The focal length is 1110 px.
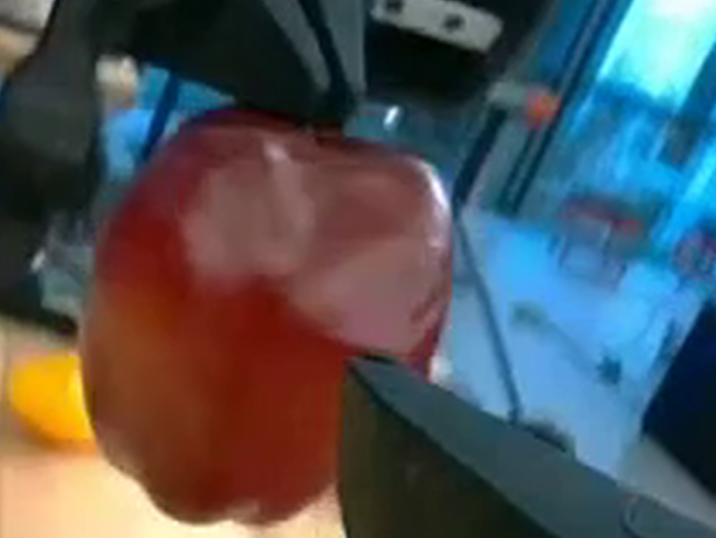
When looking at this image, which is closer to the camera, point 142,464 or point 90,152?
point 142,464

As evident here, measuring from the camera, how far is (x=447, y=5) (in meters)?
0.328

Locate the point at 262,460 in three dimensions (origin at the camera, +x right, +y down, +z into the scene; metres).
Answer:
(-0.019, 0.037, 0.219)

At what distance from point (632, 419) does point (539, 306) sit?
878 mm

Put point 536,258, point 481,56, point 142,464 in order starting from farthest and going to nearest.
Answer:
point 536,258, point 481,56, point 142,464

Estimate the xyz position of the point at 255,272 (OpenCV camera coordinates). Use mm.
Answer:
(-19, 1, 207)

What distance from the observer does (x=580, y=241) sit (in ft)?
17.716

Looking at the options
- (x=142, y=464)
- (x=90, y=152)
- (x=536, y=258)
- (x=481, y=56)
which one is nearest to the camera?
(x=142, y=464)

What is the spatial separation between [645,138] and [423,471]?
5389 millimetres

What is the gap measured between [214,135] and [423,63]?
0.127 m

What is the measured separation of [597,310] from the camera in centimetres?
485.8

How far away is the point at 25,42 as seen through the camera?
58.14 inches

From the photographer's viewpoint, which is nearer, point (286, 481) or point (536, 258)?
point (286, 481)

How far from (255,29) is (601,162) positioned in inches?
205.01

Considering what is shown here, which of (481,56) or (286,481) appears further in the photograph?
(481,56)

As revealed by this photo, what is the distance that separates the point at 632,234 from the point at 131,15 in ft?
17.362

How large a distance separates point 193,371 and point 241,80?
0.069m

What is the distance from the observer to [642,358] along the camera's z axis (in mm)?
4370

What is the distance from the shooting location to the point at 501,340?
4173mm

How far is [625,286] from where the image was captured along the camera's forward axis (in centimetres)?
521.4

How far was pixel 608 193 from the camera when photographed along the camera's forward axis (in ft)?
17.609

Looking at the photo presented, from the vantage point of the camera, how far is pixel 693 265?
5463 millimetres

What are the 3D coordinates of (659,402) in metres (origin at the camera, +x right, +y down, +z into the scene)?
(0.899, 0.412, 3.853)
